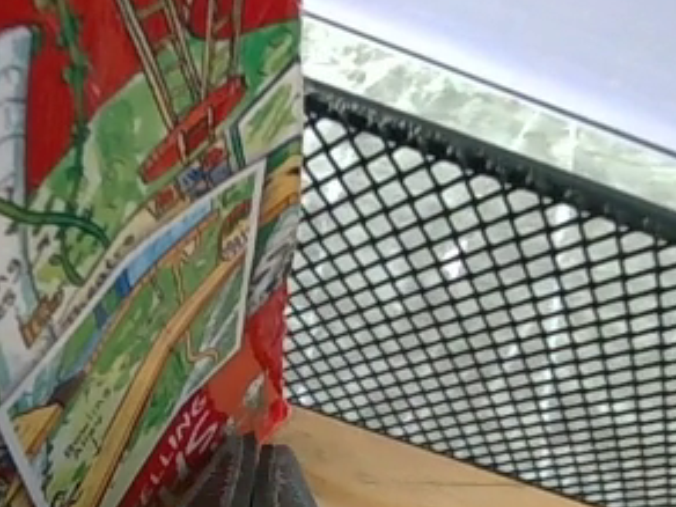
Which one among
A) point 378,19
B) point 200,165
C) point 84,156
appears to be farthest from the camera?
point 378,19

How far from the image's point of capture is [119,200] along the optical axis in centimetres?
9.3

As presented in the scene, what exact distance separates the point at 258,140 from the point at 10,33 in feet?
0.159

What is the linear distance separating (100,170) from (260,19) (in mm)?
31

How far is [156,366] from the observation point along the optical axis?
11.2 centimetres

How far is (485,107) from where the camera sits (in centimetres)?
42.2

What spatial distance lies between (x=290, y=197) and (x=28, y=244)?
5.5 centimetres

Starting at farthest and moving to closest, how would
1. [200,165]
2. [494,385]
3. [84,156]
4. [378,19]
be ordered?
[378,19], [494,385], [200,165], [84,156]

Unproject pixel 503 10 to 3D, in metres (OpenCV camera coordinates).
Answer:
(0.070, -0.103, 0.404)

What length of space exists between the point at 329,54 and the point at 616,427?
204mm

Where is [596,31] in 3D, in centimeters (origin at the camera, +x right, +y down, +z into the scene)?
(10.8, -9.2, 39.6)

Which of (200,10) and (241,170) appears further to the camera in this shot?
(241,170)

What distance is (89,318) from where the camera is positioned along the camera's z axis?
0.313 ft

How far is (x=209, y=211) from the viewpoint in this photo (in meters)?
0.112

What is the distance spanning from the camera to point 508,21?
40.9 centimetres

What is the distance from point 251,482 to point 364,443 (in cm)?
4.9

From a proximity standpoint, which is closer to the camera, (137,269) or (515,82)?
(137,269)

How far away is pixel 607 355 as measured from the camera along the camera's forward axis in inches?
14.79

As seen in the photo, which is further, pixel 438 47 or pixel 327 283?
pixel 438 47

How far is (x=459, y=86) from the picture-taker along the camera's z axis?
425mm

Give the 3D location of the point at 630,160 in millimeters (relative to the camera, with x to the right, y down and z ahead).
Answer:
(132, -41, 422)

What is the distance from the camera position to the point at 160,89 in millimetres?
93

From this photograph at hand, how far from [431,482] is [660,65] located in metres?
0.293
